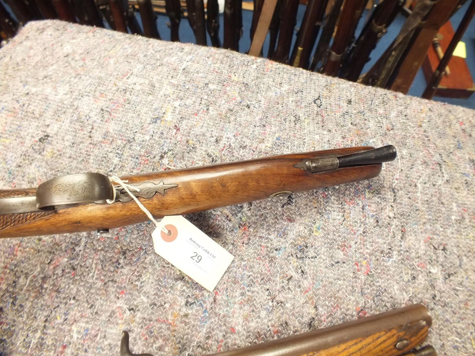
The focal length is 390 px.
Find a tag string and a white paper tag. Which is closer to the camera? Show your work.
Tag string: at (135, 199), depth ≈ 33.3 cm
White paper tag: at (191, 251), depth ≈ 39.8 cm
Comparison: 33.3 < 39.8
Closer: tag string
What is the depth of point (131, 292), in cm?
39.8
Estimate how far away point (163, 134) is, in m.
0.467
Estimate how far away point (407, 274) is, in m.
0.413
